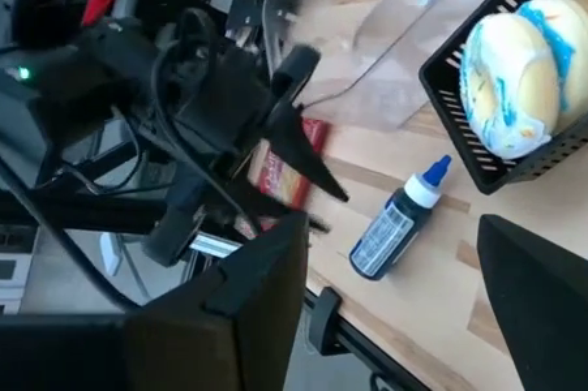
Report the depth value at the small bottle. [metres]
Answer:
0.338
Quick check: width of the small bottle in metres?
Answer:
0.032
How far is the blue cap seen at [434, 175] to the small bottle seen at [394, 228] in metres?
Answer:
0.054
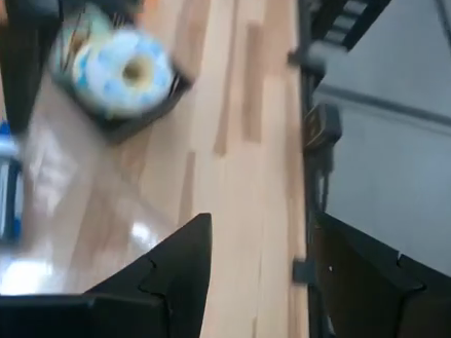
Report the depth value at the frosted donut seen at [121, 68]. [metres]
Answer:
0.318
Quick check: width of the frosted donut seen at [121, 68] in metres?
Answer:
0.096
